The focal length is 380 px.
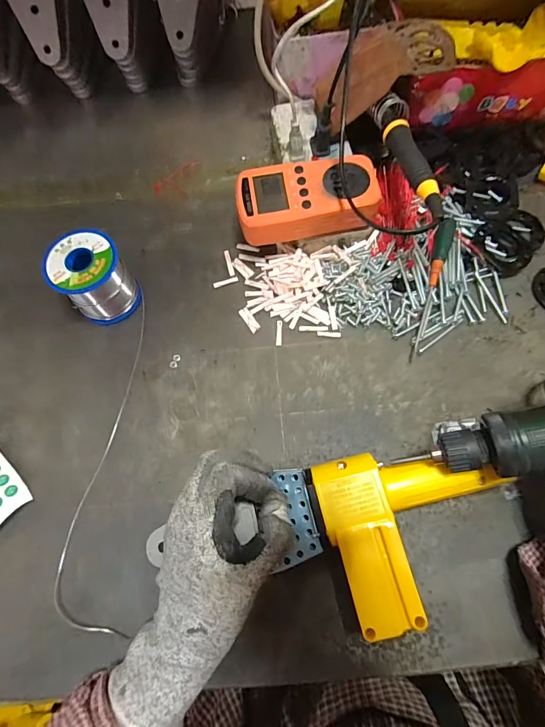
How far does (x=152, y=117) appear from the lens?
0.496m

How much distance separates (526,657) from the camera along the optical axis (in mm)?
275

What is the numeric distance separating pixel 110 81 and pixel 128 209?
0.728ft

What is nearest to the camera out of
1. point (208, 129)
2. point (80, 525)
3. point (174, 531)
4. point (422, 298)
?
point (174, 531)

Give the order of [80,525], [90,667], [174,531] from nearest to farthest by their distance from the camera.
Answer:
[174,531]
[90,667]
[80,525]

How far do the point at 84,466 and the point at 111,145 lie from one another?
0.394 metres

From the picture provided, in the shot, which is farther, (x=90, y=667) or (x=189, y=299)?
(x=189, y=299)

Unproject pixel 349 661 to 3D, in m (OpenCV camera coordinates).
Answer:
(0.056, 0.218, 0.280)

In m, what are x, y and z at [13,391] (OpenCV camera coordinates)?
(-0.248, 0.027, 0.367)

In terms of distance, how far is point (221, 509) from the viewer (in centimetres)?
24.3

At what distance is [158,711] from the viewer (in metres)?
0.223

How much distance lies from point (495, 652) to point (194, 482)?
250mm

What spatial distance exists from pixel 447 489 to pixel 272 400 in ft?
0.522

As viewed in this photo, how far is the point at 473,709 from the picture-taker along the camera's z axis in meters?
0.369

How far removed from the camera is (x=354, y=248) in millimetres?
382

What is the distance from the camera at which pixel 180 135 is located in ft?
1.573

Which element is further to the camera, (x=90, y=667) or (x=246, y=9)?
(x=246, y=9)

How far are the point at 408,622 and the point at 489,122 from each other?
0.485 meters

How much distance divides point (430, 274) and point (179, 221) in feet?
0.899

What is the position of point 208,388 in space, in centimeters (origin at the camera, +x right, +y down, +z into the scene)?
(-6.0, 2.4, 36.2)

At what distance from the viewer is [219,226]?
421 millimetres

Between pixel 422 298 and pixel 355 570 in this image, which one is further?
pixel 422 298

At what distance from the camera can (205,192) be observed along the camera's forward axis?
1.442 ft
